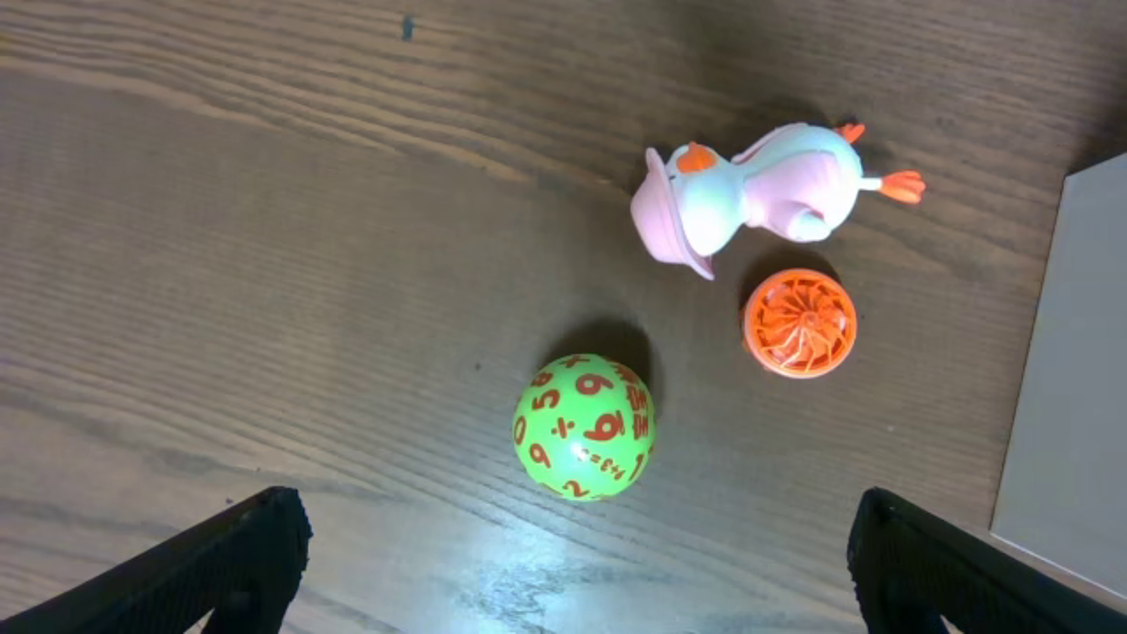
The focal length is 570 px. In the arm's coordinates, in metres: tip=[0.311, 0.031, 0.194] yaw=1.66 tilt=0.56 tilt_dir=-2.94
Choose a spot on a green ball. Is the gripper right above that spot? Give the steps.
Green ball: at (585, 425)
Where the gripper would land: (587, 433)
Error right in the picture ≈ -0.001 m
Error up in the picture ≈ 0.003 m
Picture right, in the arm's axes = (cos(yaw), sin(yaw)) = (cos(1.66), sin(1.66)) = (-0.089, 0.996)
Picture up, in the arm's axes = (-sin(yaw), cos(yaw)) = (-0.996, -0.089)
Move = error right × picture right + error up × picture up = -0.001 × (-0.089, 0.996) + 0.003 × (-0.996, -0.089) = (-0.003, -0.001) m
Goal = tip + move = (0.311, 0.031) + (-0.003, -0.001) = (0.308, 0.030) m
Length of the move = √((-0.003)² + (-0.001)²) = 0.003 m
Lined up (within 0.02 m)? 0.003 < 0.02, so yes
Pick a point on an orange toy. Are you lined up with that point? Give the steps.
Orange toy: at (800, 314)
Where the gripper would land: (587, 433)
Error right in the picture ≈ 0.099 m
Error up in the picture ≈ 0.053 m
Picture right, in the arm's axes = (cos(yaw), sin(yaw)) = (cos(1.66), sin(1.66)) = (-0.089, 0.996)
Picture up, in the arm's axes = (-sin(yaw), cos(yaw)) = (-0.996, -0.089)
Move = error right × picture right + error up × picture up = 0.099 × (-0.089, 0.996) + 0.053 × (-0.996, -0.089) = (-0.062, 0.094) m
Goal = tip + move = (0.311, 0.031) + (-0.062, 0.094) = (0.249, 0.125) m
Length of the move = √((-0.062)² + 0.094²) = 0.113 m
Lined up (within 0.02 m)? 0.113 ≥ 0.02, so no
